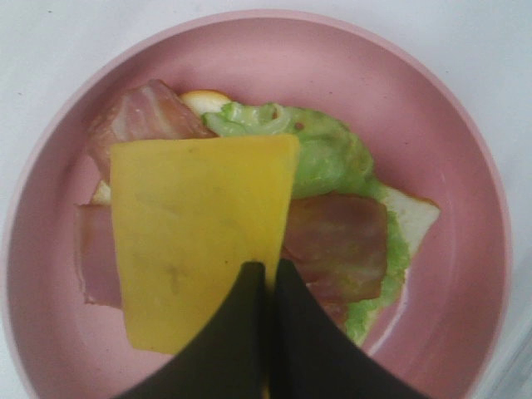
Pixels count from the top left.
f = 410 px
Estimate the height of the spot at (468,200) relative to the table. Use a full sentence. The spot at (468,200) is 1.9 centimetres above the table.
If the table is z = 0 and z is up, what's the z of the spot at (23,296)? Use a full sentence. Relative to the table, the height of the spot at (23,296) is 2.8 centimetres.
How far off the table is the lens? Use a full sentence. The lens's height over the table is 19.7 centimetres.
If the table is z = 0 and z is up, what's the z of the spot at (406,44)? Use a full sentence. Relative to the table, the height of the spot at (406,44) is 0.0 centimetres.
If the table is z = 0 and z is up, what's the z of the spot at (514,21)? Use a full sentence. The spot at (514,21) is 0.0 centimetres above the table.
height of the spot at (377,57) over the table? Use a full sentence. The spot at (377,57) is 2.4 centimetres above the table.
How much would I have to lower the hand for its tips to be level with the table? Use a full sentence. To bring its tips level with the table, the hand must descend 7.9 centimetres.
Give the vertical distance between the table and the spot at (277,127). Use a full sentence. The spot at (277,127) is 2.8 centimetres above the table.
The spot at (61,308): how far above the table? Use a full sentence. Measured up from the table, the spot at (61,308) is at 1.7 centimetres.
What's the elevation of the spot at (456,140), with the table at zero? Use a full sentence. Relative to the table, the height of the spot at (456,140) is 2.4 centimetres.
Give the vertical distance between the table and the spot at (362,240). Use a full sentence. The spot at (362,240) is 3.3 centimetres above the table.
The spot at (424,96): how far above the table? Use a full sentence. The spot at (424,96) is 2.4 centimetres above the table.
